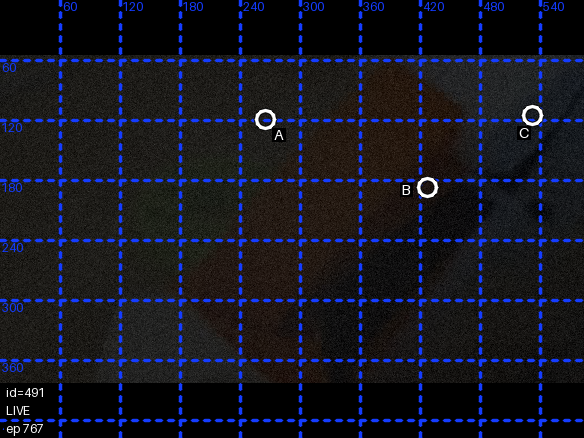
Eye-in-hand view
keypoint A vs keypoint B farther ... Keypoint A
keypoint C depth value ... 0.168 m
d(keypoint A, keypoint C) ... 0.365 m
